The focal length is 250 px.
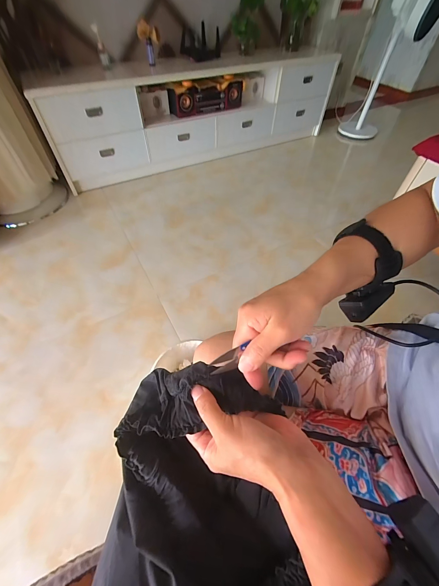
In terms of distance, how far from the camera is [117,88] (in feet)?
3.704

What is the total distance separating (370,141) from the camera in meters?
1.842

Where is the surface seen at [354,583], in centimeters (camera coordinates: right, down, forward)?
(8.4, 18.2, 15.6)

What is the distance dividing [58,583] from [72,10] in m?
1.808

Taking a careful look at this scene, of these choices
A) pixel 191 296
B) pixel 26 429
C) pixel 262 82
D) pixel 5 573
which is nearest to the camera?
pixel 5 573

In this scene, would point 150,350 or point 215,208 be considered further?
point 215,208

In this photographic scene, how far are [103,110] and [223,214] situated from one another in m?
0.725

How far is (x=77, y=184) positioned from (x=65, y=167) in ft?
0.306

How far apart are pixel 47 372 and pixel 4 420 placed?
15.4 cm

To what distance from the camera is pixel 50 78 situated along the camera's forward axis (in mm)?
1207

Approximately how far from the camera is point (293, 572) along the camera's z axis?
22.8 cm

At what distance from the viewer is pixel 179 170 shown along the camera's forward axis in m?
1.518

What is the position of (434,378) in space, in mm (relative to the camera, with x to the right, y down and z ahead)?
(257, 102, 298)

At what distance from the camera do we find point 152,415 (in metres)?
0.255

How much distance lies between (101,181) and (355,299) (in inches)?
58.98

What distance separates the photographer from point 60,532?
1.906 ft

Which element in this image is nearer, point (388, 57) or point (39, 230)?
point (39, 230)

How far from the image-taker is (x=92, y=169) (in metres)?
1.329

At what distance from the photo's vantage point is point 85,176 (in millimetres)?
1335

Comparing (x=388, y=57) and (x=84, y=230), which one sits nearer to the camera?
(x=84, y=230)

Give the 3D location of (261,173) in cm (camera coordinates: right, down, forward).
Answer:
(27.2, -76.8, 161.1)

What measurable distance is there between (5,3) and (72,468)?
5.753 feet

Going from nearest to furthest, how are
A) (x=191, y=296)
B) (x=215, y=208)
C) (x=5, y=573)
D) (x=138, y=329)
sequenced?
(x=5, y=573) → (x=138, y=329) → (x=191, y=296) → (x=215, y=208)
